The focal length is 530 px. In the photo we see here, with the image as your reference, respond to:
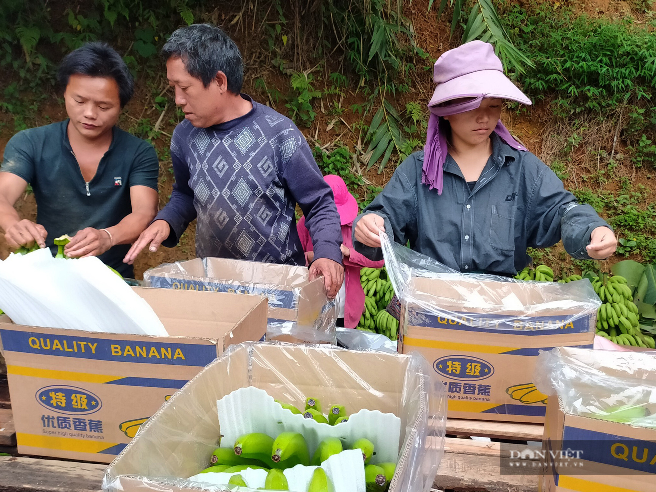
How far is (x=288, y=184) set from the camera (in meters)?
2.18

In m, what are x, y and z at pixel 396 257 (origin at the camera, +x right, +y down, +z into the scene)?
(0.22, 0.04, 1.69)

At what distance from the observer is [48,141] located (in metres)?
2.29

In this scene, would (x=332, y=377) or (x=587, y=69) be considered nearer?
(x=332, y=377)

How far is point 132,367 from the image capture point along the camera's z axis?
3.75ft

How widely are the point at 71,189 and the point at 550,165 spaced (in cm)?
526

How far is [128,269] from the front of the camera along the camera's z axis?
8.19ft

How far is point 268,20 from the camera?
5591mm

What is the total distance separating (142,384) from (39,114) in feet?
17.5

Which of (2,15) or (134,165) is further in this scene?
(2,15)

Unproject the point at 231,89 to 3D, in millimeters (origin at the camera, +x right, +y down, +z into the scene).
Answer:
(-388, -633, 2124)

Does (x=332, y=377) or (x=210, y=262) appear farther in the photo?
(x=210, y=262)

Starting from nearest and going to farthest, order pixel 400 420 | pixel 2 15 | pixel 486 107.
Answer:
pixel 400 420, pixel 486 107, pixel 2 15

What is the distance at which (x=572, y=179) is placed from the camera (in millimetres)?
6010

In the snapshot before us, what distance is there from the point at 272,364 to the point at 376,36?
14.9 ft

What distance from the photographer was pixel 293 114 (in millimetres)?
5716

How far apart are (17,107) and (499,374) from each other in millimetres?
5695

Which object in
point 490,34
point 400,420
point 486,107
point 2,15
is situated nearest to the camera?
point 400,420

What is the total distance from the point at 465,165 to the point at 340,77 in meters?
3.95

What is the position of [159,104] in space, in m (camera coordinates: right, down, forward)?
(-1.77, -1.50, 5.57)

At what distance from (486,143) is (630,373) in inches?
44.6

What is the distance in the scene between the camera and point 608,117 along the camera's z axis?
5993 mm

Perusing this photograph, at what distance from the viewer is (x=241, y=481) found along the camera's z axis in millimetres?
790
